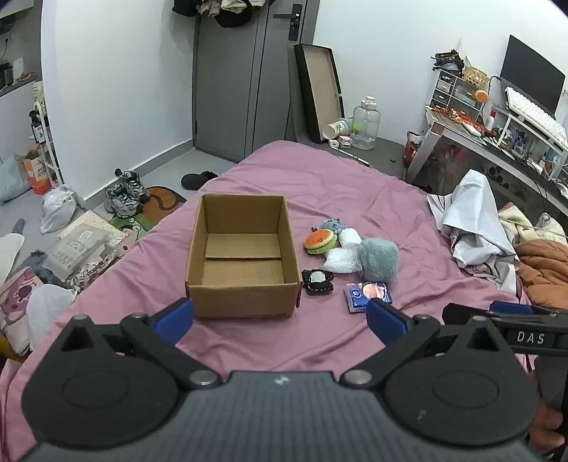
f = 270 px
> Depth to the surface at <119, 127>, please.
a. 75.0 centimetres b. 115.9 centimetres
b
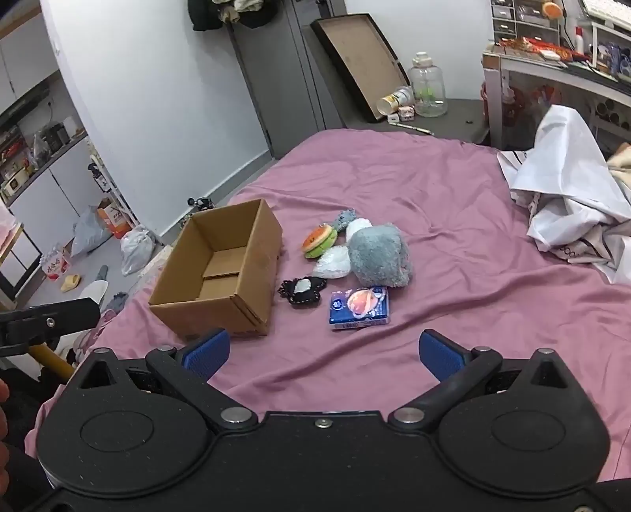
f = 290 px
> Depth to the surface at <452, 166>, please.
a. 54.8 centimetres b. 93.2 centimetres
a
